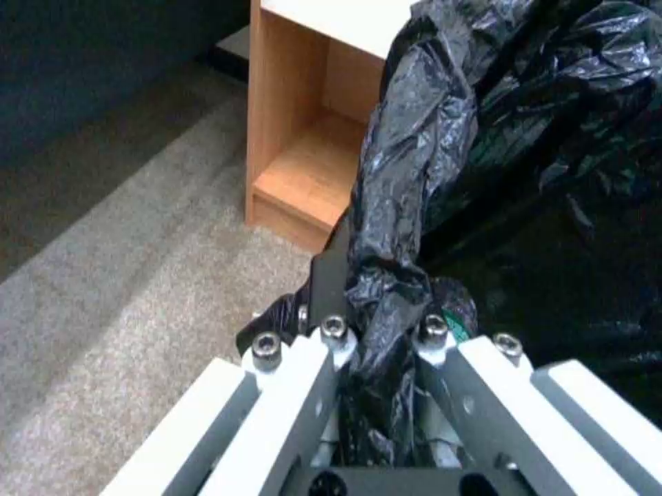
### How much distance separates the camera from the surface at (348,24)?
around 39 centimetres

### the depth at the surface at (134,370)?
around 42 centimetres

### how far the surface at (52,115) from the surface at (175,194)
around 27 centimetres

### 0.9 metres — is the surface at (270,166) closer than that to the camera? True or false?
true

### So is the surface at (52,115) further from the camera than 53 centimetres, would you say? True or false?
false

